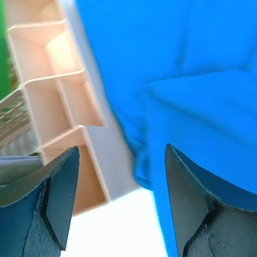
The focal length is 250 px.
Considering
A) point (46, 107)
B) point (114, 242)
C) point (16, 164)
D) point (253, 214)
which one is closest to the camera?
point (253, 214)

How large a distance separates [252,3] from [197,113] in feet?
0.435

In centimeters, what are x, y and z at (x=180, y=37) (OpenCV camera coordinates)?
(6.3, -11.0, 29.7)

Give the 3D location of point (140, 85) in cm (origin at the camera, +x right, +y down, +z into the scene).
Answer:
(1.6, -5.5, 31.3)

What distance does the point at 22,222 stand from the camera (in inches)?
2.66

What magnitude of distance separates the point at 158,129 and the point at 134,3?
0.173m

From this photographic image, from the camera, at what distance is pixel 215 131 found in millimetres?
272

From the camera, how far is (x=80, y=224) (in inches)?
13.93

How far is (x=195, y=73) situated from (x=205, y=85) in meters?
0.019

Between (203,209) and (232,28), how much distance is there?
0.254 m

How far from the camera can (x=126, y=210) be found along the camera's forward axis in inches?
12.70

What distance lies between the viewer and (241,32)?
26.9 centimetres

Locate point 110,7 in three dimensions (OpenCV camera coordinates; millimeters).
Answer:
(-25, -169, 339)

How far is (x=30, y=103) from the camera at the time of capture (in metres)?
0.288

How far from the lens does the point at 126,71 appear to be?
1.067ft

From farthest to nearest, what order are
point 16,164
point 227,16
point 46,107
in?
point 46,107 → point 227,16 → point 16,164

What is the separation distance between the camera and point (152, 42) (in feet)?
1.026

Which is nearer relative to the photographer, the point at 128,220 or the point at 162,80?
the point at 162,80

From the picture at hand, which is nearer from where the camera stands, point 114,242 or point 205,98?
point 205,98

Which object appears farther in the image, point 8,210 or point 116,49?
point 116,49

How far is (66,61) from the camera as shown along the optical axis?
343 mm

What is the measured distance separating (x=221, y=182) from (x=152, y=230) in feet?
0.787

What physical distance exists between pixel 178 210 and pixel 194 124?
178 mm
